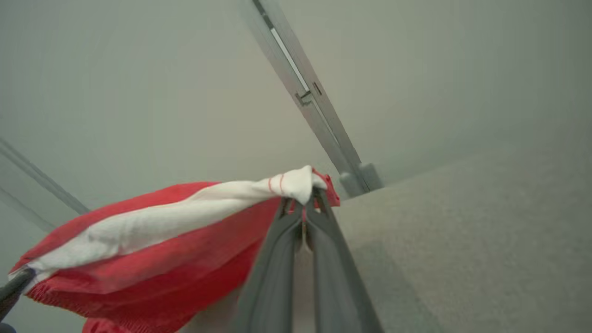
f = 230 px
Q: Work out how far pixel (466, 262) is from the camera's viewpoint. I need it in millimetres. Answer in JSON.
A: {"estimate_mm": 193}
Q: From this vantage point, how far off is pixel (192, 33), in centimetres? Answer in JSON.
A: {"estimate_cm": 42.2}
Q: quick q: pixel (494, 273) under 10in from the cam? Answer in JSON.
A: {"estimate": true}
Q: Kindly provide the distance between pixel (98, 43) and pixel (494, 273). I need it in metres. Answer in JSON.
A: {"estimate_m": 0.693}
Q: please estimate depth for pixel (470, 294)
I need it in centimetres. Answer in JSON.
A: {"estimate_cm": 17.3}
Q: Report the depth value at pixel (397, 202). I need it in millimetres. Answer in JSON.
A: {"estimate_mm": 286}
